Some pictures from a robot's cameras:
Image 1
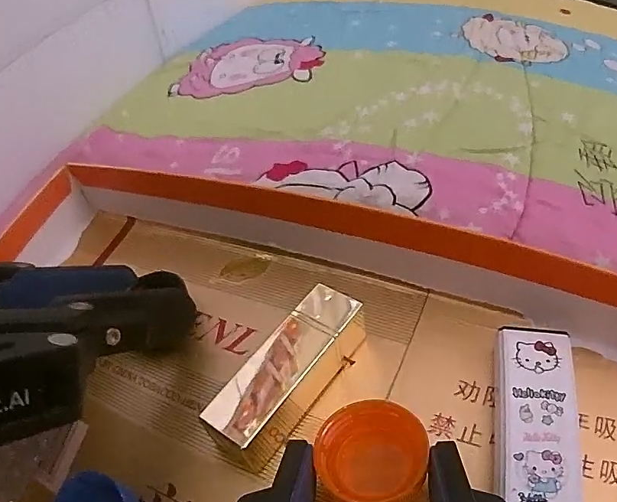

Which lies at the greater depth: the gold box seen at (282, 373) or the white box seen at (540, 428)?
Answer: When the gold box seen at (282, 373) and the white box seen at (540, 428) are compared by camera distance, the farther is the gold box.
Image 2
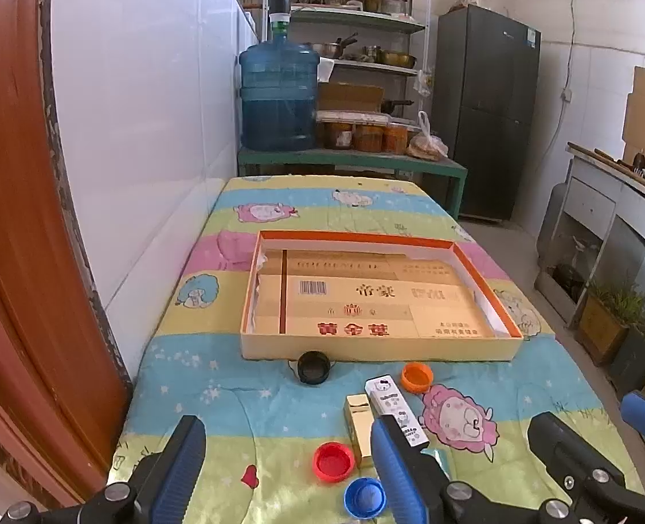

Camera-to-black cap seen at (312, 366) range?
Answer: The distance between the lens and the black cap seen at (312, 366) is 310 mm.
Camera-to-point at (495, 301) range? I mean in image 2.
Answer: The picture puts the point at (495, 301) at a depth of 401 mm.
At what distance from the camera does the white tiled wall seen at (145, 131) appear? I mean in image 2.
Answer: From the lens, the white tiled wall seen at (145, 131) is about 337 mm away.
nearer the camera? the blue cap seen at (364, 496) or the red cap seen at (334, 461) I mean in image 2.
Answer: Comparing the blue cap seen at (364, 496) with the red cap seen at (334, 461), the nearer to the camera is the blue cap.
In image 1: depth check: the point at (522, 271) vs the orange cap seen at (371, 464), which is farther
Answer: Comparing the orange cap seen at (371, 464) and the point at (522, 271), the more distant object is the point at (522, 271).
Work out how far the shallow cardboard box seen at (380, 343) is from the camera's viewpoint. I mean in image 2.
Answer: The distance between the lens and the shallow cardboard box seen at (380, 343) is 320 mm.
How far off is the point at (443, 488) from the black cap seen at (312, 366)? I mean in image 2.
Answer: The actual distance between the black cap seen at (312, 366) and the point at (443, 488) is close to 246 mm.
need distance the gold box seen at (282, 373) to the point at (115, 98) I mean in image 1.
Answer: As the crow flies, the gold box seen at (282, 373) to the point at (115, 98) is 327 mm.
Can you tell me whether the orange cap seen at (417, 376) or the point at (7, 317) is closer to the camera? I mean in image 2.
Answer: The orange cap seen at (417, 376) and the point at (7, 317) differ in depth, and the closer of them is the point at (7, 317).
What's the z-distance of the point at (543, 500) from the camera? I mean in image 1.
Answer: The estimated depth of the point at (543, 500) from the camera is 97 mm.
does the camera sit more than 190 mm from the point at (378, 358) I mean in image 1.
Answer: No
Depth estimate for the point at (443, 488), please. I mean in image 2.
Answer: Looking through the camera, the point at (443, 488) is about 71 mm away.
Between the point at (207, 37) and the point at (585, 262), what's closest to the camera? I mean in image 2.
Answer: Out of the point at (207, 37) and the point at (585, 262), closest to the camera is the point at (207, 37).
